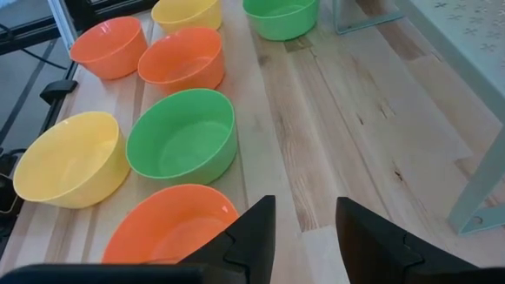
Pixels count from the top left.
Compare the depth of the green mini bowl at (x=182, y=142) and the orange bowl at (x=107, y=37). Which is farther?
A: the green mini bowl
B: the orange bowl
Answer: B: the orange bowl
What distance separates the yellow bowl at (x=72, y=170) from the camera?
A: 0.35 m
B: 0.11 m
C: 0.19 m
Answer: A: 0.35 m
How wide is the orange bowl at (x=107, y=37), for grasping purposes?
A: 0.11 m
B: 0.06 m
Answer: A: 0.11 m
